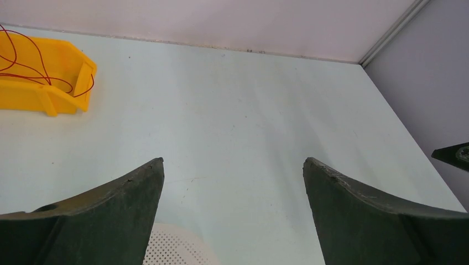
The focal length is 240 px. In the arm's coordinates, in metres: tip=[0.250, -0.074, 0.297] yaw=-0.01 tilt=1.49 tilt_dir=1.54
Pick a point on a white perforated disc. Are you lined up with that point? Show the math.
White perforated disc: pixel (176, 248)
Spot straight below the gripper: (185, 237)
Error right in the image ≈ -0.010 m
Error up in the image ≈ -0.013 m
Image right, in the arm's axes = (cos(yaw), sin(yaw)) = (cos(-0.01), sin(-0.01)) = (1.000, -0.010)
Image up, in the arm's axes = (-sin(yaw), cos(yaw)) = (0.010, 1.000)
Move = error right * image right + error up * image up = -0.010 * (1.000, -0.010) + (-0.013) * (0.010, 1.000) = (-0.010, -0.013) m
Target = tip + move = (0.250, -0.074) + (-0.010, -0.013) = (0.240, -0.087) m
Distance to move = sqrt((-0.010)^2 + (-0.013)^2) = 0.016 m
Lined up (within 0.02 m)? 0.016 < 0.02, so yes
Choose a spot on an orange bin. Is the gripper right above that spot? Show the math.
Orange bin: pixel (26, 95)
Spot straight below the gripper: (185, 237)
Error right in the image ≈ -0.275 m
Error up in the image ≈ 0.195 m
Image right, in the arm's axes = (cos(yaw), sin(yaw)) = (cos(-0.01), sin(-0.01)) = (1.000, -0.010)
Image up, in the arm's axes = (-sin(yaw), cos(yaw)) = (0.010, 1.000)
Move = error right * image right + error up * image up = -0.275 * (1.000, -0.010) + 0.195 * (0.010, 1.000) = (-0.273, 0.198) m
Target = tip + move = (0.250, -0.074) + (-0.273, 0.198) = (-0.023, 0.124) m
Distance to move = sqrt((-0.273)^2 + 0.198^2) = 0.337 m
Lined up (within 0.02 m)? 0.337 >= 0.02, so no
